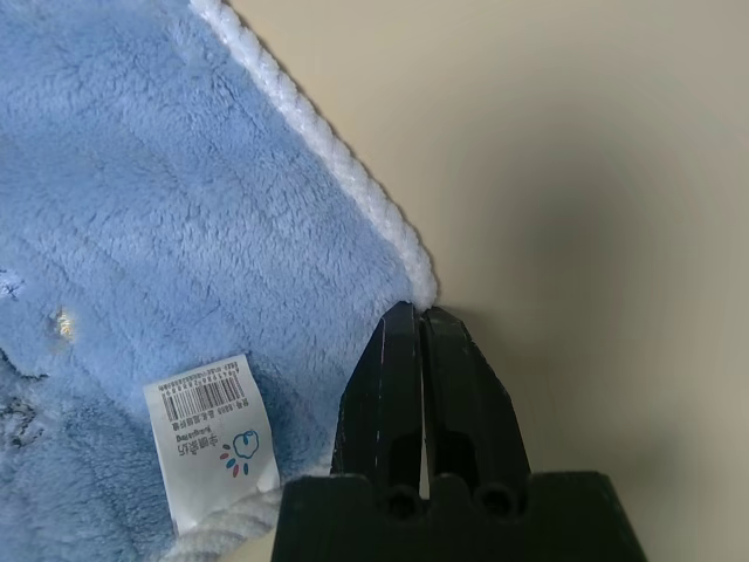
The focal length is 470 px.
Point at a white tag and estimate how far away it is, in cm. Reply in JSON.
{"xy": [211, 433], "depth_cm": 11.5}
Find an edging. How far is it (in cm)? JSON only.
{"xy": [350, 176], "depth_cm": 12.9}
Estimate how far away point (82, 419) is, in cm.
12.0
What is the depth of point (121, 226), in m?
0.12
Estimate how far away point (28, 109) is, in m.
0.12
